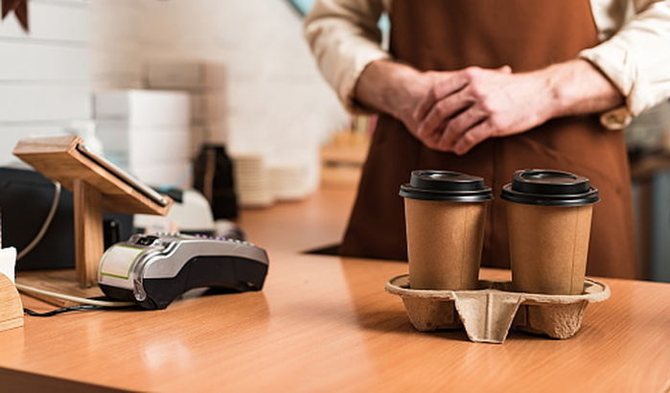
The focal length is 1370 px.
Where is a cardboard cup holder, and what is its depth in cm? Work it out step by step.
Position in the image: (496, 309)
Edges: (386, 289), (605, 299)
Apparent size = sqrt((605 - 386)^2 + (299 - 289)^2) = 219 px
True size ≈ 20.9 cm
Depth = focal length * true size / apparent size = 1370 * 20.9 / 219 = 130.7 cm
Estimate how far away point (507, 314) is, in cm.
130.5
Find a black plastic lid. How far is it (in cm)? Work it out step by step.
Position in the image: (549, 189)
Edges: (502, 187), (597, 191)
Apparent size = sqrt((597 - 502)^2 + (191 - 187)^2) = 95 px
True size ≈ 9.0 cm
Depth = focal length * true size / apparent size = 1370 * 9.0 / 95 = 129.8 cm
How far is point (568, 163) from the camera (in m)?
1.840
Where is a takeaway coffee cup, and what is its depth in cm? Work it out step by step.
Position in the image: (548, 230)
Edges: (548, 170), (549, 293)
Apparent size = sqrt((549 - 548)^2 + (293 - 170)^2) = 123 px
True size ≈ 11.7 cm
Depth = focal length * true size / apparent size = 1370 * 11.7 / 123 = 130.3 cm
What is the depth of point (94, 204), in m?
1.553
